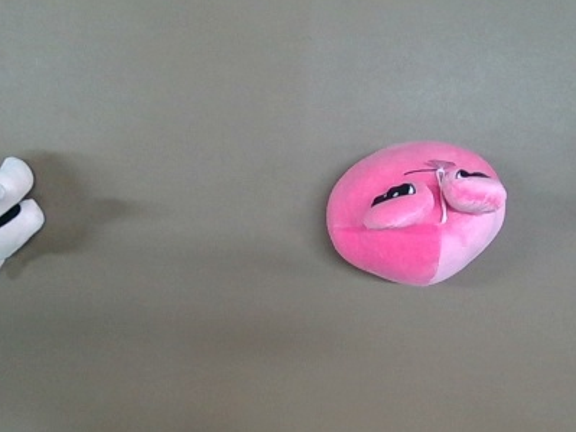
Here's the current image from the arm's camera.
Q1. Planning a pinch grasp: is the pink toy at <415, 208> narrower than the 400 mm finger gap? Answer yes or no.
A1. Yes

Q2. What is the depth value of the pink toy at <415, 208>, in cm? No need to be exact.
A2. 50

